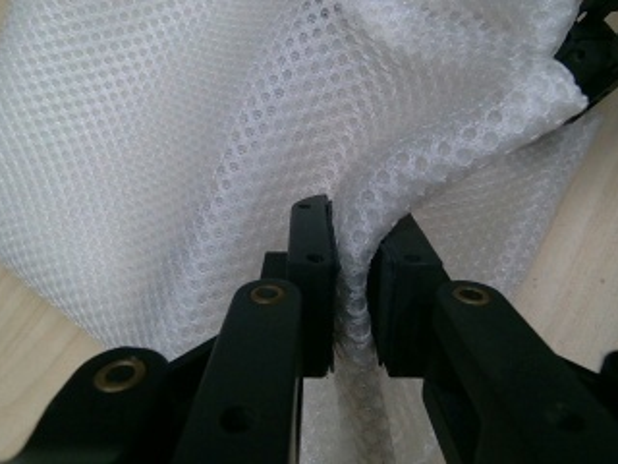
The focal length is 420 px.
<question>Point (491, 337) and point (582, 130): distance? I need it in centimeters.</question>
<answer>approx. 12.2 cm</answer>
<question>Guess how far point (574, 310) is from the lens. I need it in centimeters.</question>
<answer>approx. 13.8 cm</answer>
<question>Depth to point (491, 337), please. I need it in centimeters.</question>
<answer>approx. 6.2 cm</answer>
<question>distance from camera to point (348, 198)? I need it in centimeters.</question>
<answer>approx. 9.8 cm</answer>
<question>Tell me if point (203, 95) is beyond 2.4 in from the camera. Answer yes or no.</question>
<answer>yes</answer>
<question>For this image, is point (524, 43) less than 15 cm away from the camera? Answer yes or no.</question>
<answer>yes</answer>
